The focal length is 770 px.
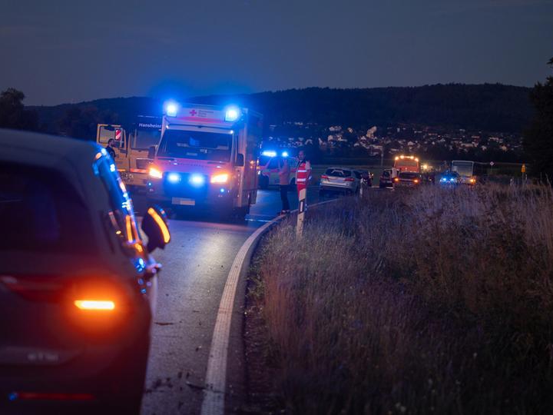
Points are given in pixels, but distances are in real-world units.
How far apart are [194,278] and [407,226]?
588cm

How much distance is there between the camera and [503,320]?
863 centimetres

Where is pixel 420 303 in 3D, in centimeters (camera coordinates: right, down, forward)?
(184, 122, 993)

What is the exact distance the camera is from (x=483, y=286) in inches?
377

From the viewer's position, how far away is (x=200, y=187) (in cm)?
2067

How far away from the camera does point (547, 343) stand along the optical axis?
8.08 metres

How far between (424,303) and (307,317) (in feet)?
9.01

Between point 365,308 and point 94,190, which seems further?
point 365,308

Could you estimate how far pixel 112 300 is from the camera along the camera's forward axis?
11.8 ft

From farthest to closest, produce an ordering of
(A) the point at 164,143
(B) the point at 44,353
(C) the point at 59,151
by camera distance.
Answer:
(A) the point at 164,143, (C) the point at 59,151, (B) the point at 44,353

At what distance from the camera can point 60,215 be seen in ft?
11.9

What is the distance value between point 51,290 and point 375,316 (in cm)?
481

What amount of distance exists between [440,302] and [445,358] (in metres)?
3.14

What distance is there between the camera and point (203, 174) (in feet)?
68.1

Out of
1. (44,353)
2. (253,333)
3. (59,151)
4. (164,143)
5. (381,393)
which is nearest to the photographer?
(44,353)

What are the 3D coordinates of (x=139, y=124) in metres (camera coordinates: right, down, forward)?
(-6.05, -3.64, 33.95)

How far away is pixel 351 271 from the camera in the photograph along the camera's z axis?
10.9 meters

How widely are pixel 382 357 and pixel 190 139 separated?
1583cm

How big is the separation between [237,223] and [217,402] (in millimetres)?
15820

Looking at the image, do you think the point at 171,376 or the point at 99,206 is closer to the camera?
the point at 99,206

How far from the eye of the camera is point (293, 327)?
7.17m

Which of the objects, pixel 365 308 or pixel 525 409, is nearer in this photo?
pixel 525 409

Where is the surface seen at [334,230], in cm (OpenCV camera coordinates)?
(126, 51, 1687)
